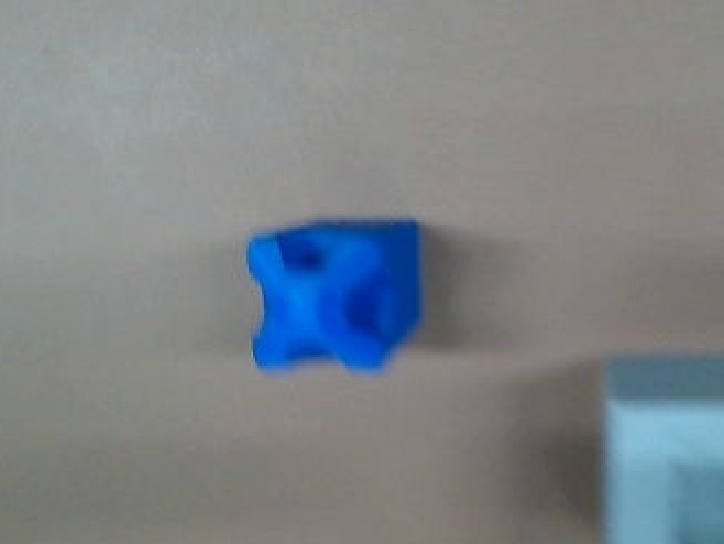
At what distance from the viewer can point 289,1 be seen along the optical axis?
0.352 metres

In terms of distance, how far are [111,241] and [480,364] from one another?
0.166 metres

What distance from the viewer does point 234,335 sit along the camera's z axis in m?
0.375

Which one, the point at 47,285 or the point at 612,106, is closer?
the point at 612,106

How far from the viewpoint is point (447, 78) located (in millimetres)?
344

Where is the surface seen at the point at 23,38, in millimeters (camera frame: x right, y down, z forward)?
(-138, -96, 377)

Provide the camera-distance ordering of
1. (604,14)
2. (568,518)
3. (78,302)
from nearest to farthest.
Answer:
(604,14) < (568,518) < (78,302)

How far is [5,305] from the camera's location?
0.394 meters

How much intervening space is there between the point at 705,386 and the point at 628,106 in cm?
11.6

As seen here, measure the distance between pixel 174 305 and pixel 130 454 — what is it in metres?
0.072

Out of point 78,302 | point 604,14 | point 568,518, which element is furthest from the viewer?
point 78,302

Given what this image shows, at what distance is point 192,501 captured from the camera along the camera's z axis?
0.389 meters

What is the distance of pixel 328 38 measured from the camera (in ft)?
1.153

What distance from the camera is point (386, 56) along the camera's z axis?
348 mm

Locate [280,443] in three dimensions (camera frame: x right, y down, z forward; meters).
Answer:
(-0.035, 0.075, 0.377)

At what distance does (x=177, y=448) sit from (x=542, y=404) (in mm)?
162

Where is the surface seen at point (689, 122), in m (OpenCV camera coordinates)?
(0.130, -0.060, 0.326)

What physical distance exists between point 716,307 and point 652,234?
0.132ft

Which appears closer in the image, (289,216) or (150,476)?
(289,216)

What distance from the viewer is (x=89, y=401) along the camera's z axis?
39.2 centimetres

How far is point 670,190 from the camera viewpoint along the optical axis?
331 millimetres

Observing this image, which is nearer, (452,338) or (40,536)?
(452,338)

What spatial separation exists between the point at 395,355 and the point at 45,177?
0.166 metres
